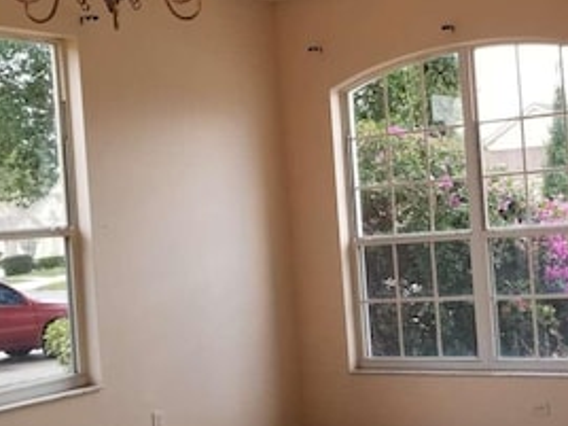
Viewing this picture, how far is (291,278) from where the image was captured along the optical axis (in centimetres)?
626

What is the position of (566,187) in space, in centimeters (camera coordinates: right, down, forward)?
(152, -14, 524)

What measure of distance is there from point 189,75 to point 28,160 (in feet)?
3.53

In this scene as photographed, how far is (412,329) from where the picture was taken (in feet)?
19.3

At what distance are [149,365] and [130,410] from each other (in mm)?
249

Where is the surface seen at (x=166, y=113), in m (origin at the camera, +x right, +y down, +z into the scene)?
(-0.62, -0.54, 5.54)

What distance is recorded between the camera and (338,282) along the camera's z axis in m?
6.07

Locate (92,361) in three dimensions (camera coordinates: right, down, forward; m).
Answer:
(-0.93, 0.73, 5.16)

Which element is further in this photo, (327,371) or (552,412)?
(327,371)

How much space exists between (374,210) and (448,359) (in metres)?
1.01

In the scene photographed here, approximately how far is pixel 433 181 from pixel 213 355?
5.21 ft

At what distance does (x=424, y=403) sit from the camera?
5.72 m

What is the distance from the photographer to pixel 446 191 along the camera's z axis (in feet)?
18.7

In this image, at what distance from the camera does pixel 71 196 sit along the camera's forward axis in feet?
17.0

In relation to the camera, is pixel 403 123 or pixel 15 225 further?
pixel 403 123

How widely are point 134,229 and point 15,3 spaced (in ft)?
4.09

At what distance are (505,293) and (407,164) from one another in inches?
38.5

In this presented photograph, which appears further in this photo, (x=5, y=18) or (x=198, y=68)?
(x=198, y=68)

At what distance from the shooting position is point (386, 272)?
600cm

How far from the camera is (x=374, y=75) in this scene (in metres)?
5.94

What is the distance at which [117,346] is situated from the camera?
522cm
